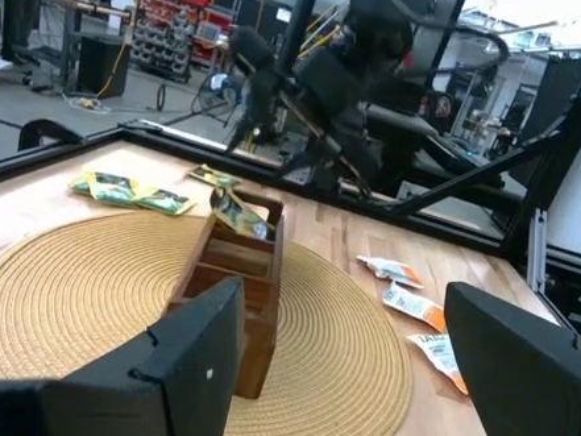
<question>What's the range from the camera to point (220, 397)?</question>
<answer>approximately 86 mm</answer>
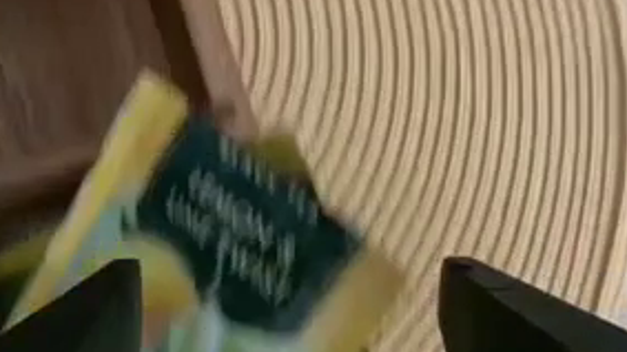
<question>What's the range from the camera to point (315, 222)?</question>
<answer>approximately 134 mm</answer>
